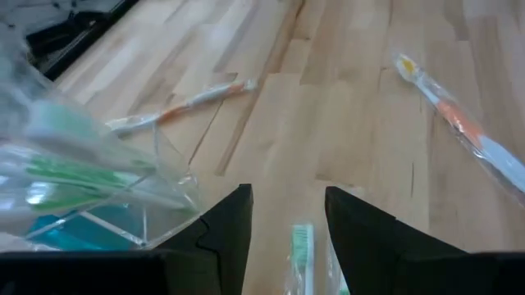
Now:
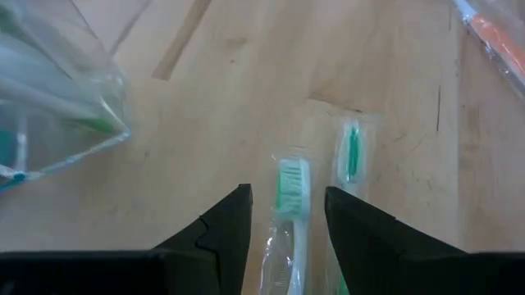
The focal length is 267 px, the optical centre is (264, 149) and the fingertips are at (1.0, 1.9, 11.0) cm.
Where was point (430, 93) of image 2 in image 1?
[405, 166]
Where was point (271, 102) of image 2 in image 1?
[290, 185]
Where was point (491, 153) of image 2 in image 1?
[456, 209]
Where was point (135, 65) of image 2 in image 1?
[203, 169]
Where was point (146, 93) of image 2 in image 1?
[211, 186]
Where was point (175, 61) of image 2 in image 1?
[228, 162]
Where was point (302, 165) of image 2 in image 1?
[308, 227]
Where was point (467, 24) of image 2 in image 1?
[435, 108]
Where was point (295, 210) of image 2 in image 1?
[304, 259]
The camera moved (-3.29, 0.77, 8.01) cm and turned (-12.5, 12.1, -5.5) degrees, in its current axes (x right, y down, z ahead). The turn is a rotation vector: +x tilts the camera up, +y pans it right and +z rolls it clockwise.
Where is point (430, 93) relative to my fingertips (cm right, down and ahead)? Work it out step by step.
In image 1: (405, 166)
Lens distortion: small
Without the rotation = (405, 166) rotated by (12.5, -12.1, 5.5) degrees = (340, 118)
Shift in x = 340 − 430 = -90 px
Pixels from centre = 340 − 264 = 76 px
Depth = (focal length × move right − pixels from centre × move ahead) / shift = (267 × (-3.29) − 76 × 8.01) / (-90) = (-878.43 − 608.76) / (-90) = -1487.19 / (-90) = 16.5 cm
Right of the camera = (x − centre x) × depth / focal length = (430 − 264) × 16.5 / 267 = 10.3 cm
Down from the camera = (y − centre y) × depth / focal length = (93 − 149) × 16.5 / 267 = -3.5 cm
From the fingertips = (right, down, depth) − fingertips = (10.3, -3.5, 16.5) − (1.0, 1.9, 11.0) = (9.3, -5.4, 5.5) cm
Would closing now pinch that exact spot? no
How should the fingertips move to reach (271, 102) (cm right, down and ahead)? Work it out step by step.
In image 1: (290, 185)
Lens distortion: small
Without the rotation = (290, 185) rotated by (12.5, -12.1, 5.5) degrees = (233, 126)
Shift in x = 233 − 271 = -38 px
Pixels from centre = 233 − 264 = -31 px
Depth = (focal length × move right − pixels from centre × move ahead) / shift = (267 × (-3.29) − (-31) × 8.01) / (-38) = (-878.43 − (-248.31)) / (-38) = -630.12 / (-38) = 16.6 cm
Right of the camera = (x − centre x) × depth / focal length = (271 − 264) × 16.6 / 267 = 0.4 cm
Down from the camera = (y − centre y) × depth / focal length = (102 − 149) × 16.6 / 267 = -2.9 cm
From the fingertips = (right, down, depth) − fingertips = (0.4, -2.9, 16.6) − (1.0, 1.9, 11.0) = (-0.6, -4.8, 5.6) cm
Would closing now pinch that exact spot? no
